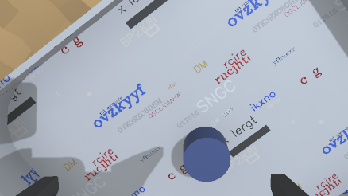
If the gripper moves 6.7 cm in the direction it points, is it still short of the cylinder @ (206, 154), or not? Yes
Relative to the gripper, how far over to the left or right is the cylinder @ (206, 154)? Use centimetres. Looks like 2.4 cm to the right.
